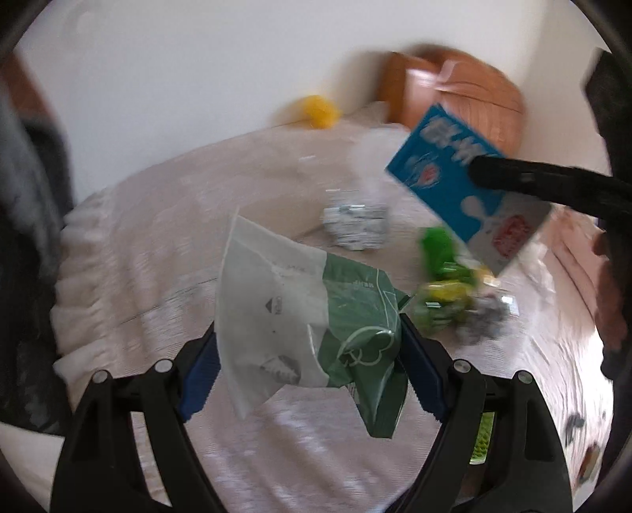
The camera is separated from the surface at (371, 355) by 8.9 centimeters.
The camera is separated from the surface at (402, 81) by 42.1 centimeters.
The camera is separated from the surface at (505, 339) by 23.2 centimeters.
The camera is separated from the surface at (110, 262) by 24.1 centimeters.
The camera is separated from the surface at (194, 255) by 26.2 centimeters.
